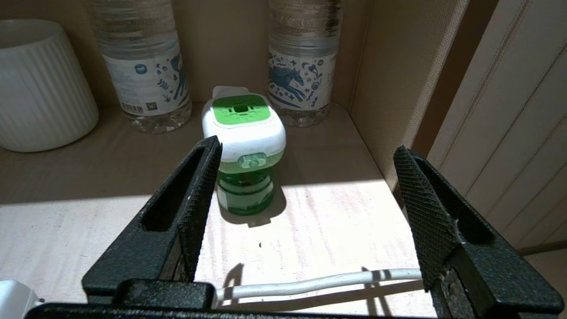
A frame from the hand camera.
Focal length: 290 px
Distance of the spot at 363,211 from the lens? -> The spot at 363,211 sits about 9 inches away.
How far into the scene is the spot at 359,100, counting from the camera? -> Roughly 12 inches from the viewpoint.
Quick one: depth of the spot at 343,47? -> It's 12 inches away.
how far apart the spot at 405,29 and the spot at 250,40 -> Around 6 inches.
The spot at 273,212 is how far from the spot at 365,84? -> Estimated: 6 inches.
the depth at the spot at 250,40? -> About 12 inches from the camera.
which of the spot at 273,212 and the spot at 365,84 does the camera see from farther away -> The spot at 365,84 is the more distant one.
